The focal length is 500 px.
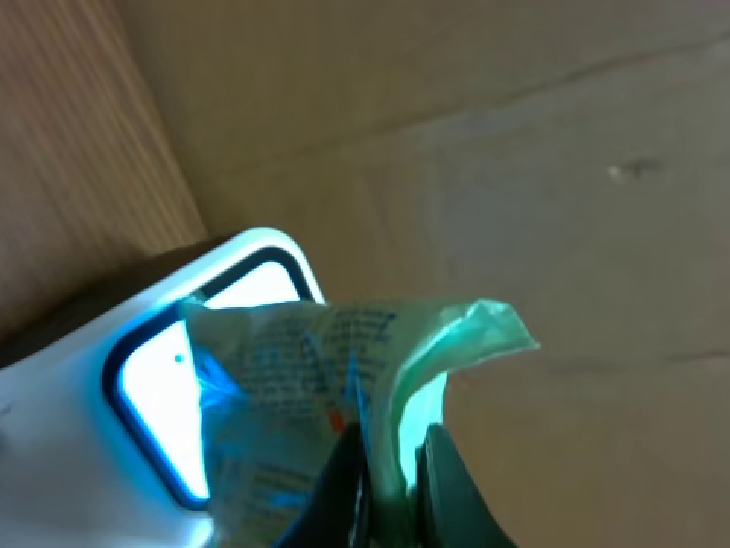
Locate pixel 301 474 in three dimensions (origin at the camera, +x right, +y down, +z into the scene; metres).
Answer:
(-0.013, 0.043, 0.107)

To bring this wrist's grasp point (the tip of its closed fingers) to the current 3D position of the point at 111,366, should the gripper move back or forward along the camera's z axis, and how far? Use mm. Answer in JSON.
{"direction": "forward", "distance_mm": 56}

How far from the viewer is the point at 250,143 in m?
0.27

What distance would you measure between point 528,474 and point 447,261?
145mm

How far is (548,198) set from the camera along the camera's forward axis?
0.23 metres

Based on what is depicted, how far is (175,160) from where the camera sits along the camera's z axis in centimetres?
28.0

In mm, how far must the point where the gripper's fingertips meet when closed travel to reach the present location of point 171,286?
103

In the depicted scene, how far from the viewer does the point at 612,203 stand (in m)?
0.22

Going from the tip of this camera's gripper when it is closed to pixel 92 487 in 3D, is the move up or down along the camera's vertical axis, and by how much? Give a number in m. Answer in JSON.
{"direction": "down", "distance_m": 0.032}

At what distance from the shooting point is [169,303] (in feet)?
0.54

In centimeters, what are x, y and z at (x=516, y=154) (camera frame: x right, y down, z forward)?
(7.2, -5.7, 23.0)

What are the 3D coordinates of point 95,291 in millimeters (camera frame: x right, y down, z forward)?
(-113, 7, 213)

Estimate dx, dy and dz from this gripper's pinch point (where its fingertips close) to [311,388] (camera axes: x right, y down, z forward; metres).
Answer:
(-0.017, -0.010, 0.010)

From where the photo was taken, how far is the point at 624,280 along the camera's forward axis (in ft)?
0.77

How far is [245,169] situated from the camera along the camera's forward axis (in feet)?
0.92

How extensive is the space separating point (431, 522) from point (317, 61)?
0.23m

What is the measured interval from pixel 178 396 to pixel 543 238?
177 millimetres

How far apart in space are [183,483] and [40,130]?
0.16 m

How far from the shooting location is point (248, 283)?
0.614 ft

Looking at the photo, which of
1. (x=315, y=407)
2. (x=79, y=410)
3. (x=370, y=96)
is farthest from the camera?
(x=370, y=96)

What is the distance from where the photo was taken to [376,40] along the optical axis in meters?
0.23

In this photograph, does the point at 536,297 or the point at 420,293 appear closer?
the point at 536,297

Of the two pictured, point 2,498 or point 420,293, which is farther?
point 420,293

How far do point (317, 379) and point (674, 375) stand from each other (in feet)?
0.72

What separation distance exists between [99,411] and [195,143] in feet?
0.57

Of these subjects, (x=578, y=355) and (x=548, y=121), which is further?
(x=578, y=355)

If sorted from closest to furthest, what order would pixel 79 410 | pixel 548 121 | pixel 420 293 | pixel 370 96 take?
1. pixel 79 410
2. pixel 548 121
3. pixel 370 96
4. pixel 420 293
